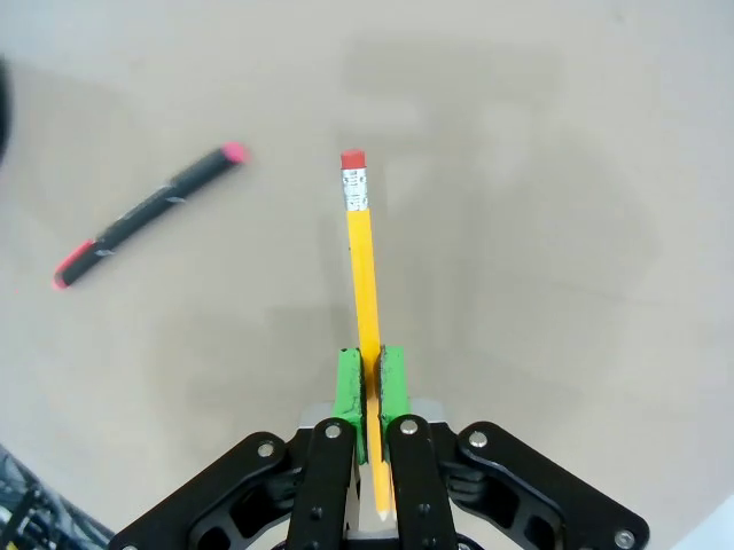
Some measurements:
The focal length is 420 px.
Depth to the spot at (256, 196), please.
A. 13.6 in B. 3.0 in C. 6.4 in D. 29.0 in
C. 6.4 in
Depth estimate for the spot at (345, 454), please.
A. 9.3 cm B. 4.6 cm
A. 9.3 cm
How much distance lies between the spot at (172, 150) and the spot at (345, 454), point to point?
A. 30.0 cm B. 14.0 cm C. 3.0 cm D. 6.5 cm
B. 14.0 cm
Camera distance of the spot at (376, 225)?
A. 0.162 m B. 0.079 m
A. 0.162 m
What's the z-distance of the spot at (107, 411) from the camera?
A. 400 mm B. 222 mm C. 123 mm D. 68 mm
B. 222 mm
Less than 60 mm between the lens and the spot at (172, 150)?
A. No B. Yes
A. No
